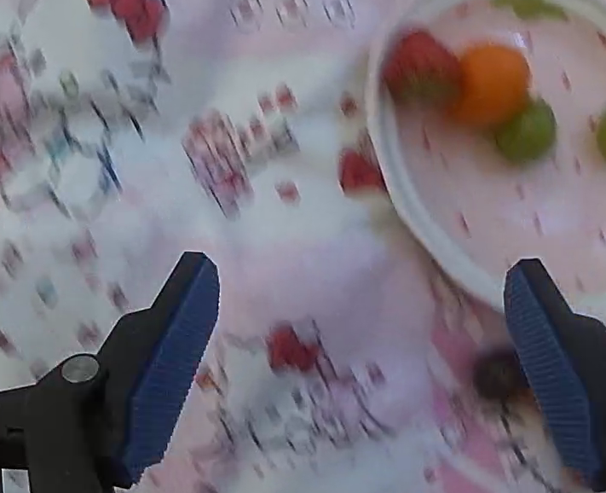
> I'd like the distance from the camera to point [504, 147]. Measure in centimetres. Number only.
23.2
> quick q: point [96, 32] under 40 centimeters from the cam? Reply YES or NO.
YES
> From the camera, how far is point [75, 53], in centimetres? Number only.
20.7
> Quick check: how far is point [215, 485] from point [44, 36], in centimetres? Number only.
20.2
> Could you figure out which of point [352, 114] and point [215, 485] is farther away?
point [352, 114]
